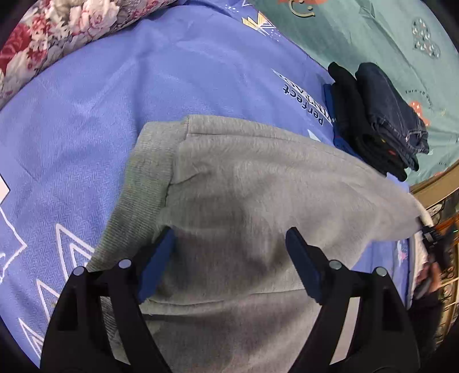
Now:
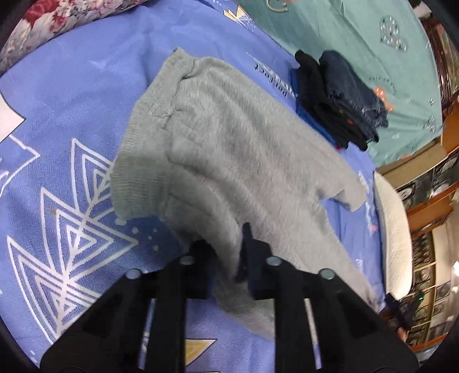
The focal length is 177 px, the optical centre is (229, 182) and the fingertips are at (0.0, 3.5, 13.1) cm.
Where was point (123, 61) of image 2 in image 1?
[111, 101]
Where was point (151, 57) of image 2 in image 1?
[145, 92]
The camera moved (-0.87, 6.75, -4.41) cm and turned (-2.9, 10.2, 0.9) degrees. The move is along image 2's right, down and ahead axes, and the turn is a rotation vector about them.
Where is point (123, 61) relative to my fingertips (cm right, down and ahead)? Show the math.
Match in image 1: (111, 101)
Lens distortion: too large to triangulate
Depth by eye ~ 15.6 cm
Right of the camera ~ -13.7 cm
Down from the camera ~ -15.7 cm
Offset = (right, down, depth) - fingertips = (-13.7, -15.7, 15.6) - (0.0, 3.5, 13.1) = (-13.7, -19.2, 2.5) cm
Between the fingers? no
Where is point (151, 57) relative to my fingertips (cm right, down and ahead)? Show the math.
Match in image 1: (145, 92)
Lens distortion: too large to triangulate
Depth by eye ~ 18.3 cm
Right of the camera ~ -11.0 cm
Down from the camera ~ -17.5 cm
Offset = (right, down, depth) - fingertips = (-11.0, -17.5, 18.3) - (0.0, 3.5, 13.1) = (-11.0, -21.0, 5.2) cm
Between the fingers? no
